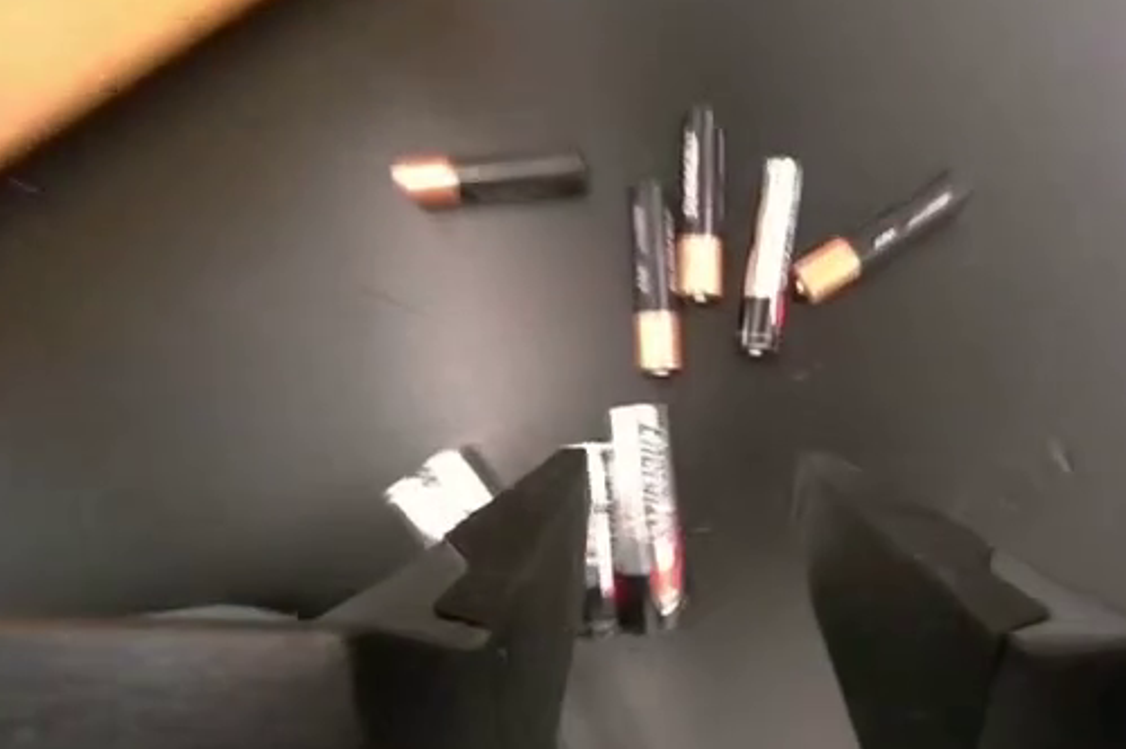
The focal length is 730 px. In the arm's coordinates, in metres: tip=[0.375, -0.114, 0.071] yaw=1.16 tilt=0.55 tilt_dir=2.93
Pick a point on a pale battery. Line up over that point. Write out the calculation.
Pale battery: pixel (639, 540)
Going straight down, the gripper lands at: (705, 495)
Offset right in the image ≈ -0.014 m
Offset up in the image ≈ -0.010 m
Image right, in the arm's axes = (cos(yaw), sin(yaw)) = (cos(1.16), sin(1.16)) = (0.399, 0.917)
Image up, in the arm's axes = (-sin(yaw), cos(yaw)) = (-0.917, 0.399)
Move = offset right × image right + offset up × image up = -0.014 × (0.399, 0.917) + (-0.010) × (-0.917, 0.399) = (0.004, -0.017) m
Target = tip + move = (0.375, -0.114) + (0.004, -0.017) = (0.379, -0.131) m
Length of the move = √(0.004² + (-0.017)²) = 0.017 m
Already lined up (within 0.02 m)? 0.017 < 0.02, so yes
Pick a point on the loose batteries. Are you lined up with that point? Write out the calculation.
Loose batteries: pixel (689, 233)
Going straight down, the gripper lands at: (705, 495)
Offset right in the image ≈ -0.001 m
Offset up in the image ≈ 0.058 m
Image right, in the arm's axes = (cos(yaw), sin(yaw)) = (cos(1.16), sin(1.16)) = (0.399, 0.917)
Image up, in the arm's axes = (-sin(yaw), cos(yaw)) = (-0.917, 0.399)
Move = offset right × image right + offset up × image up = -0.001 × (0.399, 0.917) + 0.058 × (-0.917, 0.399) = (-0.054, 0.022) m
Target = tip + move = (0.375, -0.114) + (-0.054, 0.022) = (0.321, -0.092) m
Length of the move = √((-0.054)² + 0.022²) = 0.058 m
Lined up (within 0.02 m)? 0.058 ≥ 0.02, so no
